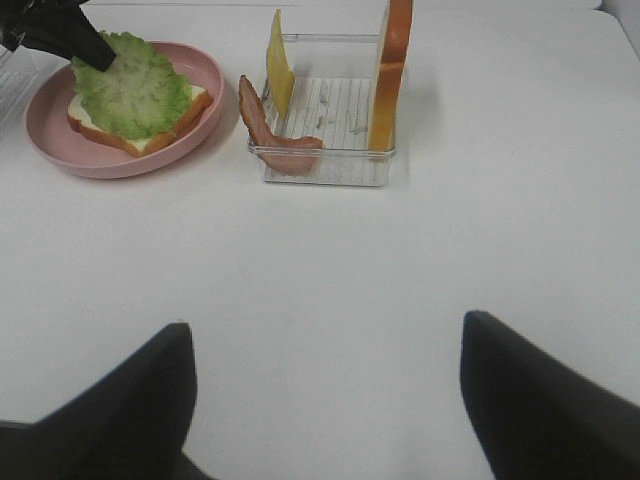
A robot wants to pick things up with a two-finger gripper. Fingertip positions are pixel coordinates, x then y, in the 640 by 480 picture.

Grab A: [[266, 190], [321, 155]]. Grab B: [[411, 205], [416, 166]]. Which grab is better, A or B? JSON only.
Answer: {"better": "A", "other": "misses"}

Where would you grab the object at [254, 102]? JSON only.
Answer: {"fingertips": [[224, 112], [275, 117]]}

